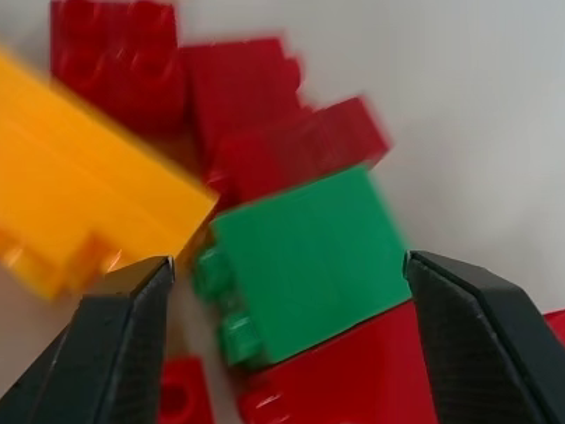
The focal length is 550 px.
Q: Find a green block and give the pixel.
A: (306, 258)
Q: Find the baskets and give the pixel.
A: Baskets not found
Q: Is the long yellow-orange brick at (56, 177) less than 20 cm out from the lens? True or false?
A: True
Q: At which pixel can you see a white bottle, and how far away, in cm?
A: White bottle not found
